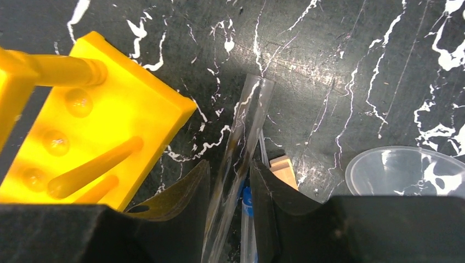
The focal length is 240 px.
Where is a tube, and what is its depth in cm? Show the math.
Pixel: (250, 109)
Opposite edges: (220, 166), (246, 174)
Span in pixels = √((246 - 220)² + (174 - 166)²) = 27 px
Actual span ≈ 1.8 cm
Distance = focal length × actual span / span in pixels = 240 × 1.8 / 27 = 16.0 cm
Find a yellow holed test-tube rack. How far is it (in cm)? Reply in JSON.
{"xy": [113, 115], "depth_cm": 14.4}
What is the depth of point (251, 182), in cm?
10.7
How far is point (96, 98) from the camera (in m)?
0.14
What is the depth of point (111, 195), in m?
0.16
